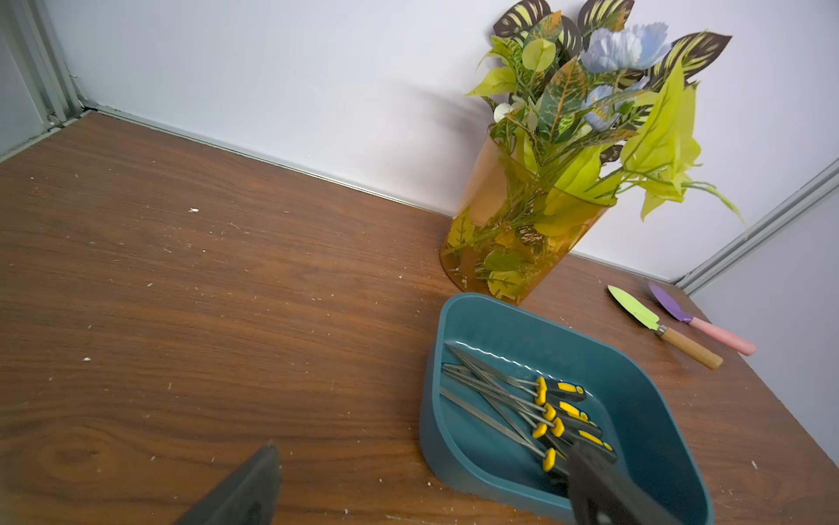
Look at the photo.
Input: How far apart are the fingertips and the dark teal storage box near (618,411)? Give it in cm. Roughly is fine.
Output: 33
Input: How far ahead, along the approach direction, is the amber vase near (520,223) from the gripper fingers? Give it in cm. Roughly is fine.
Output: 27
Input: Could you work out how far sideways the hand must move to line up with the amber vase near (520,223)? Give it in cm. Roughly is fine. Positive means right.
Output: 11
